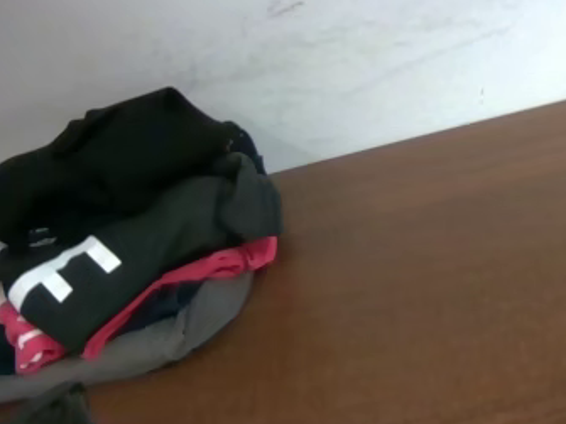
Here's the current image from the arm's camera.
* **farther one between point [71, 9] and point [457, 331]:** point [71, 9]
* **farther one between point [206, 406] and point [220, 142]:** point [220, 142]
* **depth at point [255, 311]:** 42 cm
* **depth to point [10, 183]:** 42 cm
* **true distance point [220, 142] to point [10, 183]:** 15 cm
